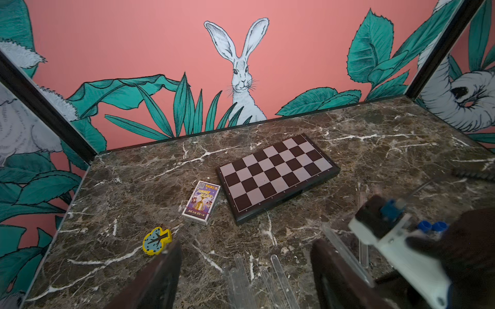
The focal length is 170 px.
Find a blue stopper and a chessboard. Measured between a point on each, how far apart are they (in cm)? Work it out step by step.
Blue stopper: at (425, 225), depth ≈ 34.6 cm
Chessboard: at (269, 176), depth ≈ 42.6 cm
Difference across the image ≈ 31.2 cm
Depth difference = 42.6 - 34.6 = 8.0 cm
Straight-line distance = √(difference across the image² + depth difference²) = √(31.2² + 8.0²) = 32.2 cm
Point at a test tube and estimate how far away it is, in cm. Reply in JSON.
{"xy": [282, 279], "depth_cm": 31.2}
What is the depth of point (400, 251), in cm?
17.9
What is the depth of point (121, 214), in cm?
41.5
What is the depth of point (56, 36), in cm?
38.0
